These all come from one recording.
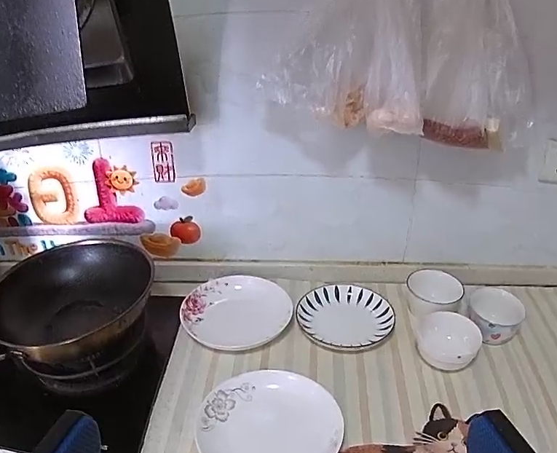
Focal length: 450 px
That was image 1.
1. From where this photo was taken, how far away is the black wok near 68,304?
73.1cm
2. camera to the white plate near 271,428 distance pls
59.2cm
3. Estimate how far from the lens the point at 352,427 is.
59.1cm
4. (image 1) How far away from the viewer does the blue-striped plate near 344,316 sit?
81.4cm
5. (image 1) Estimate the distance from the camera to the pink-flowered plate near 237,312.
82.8cm
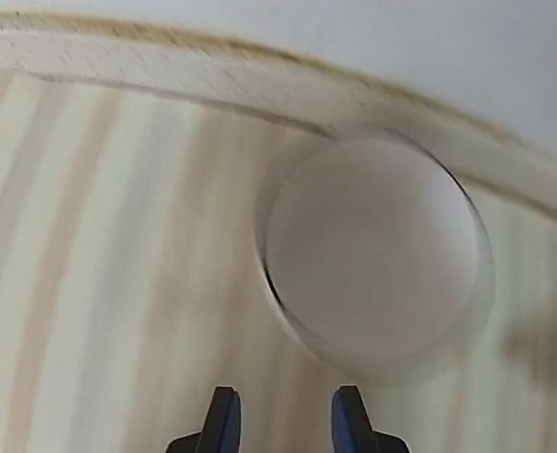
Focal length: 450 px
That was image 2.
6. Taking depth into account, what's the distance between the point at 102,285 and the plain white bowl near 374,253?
13.5cm
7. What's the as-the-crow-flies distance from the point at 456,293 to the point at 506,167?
11.4cm
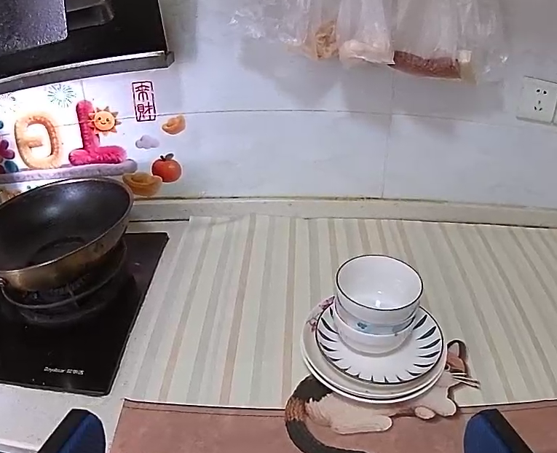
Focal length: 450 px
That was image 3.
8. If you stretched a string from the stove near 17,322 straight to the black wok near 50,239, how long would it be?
16.7cm
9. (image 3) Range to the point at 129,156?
87.3cm
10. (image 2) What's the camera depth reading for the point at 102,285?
21.4cm
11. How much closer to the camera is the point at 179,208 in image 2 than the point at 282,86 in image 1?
42.6cm
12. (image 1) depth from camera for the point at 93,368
62.0cm
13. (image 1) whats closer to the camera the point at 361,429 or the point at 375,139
The point at 361,429
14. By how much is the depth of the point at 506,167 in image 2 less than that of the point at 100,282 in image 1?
48.7cm
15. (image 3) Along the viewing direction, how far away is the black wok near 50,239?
74.5cm
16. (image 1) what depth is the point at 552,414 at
57.8cm
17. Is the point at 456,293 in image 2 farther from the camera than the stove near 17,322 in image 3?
Nope
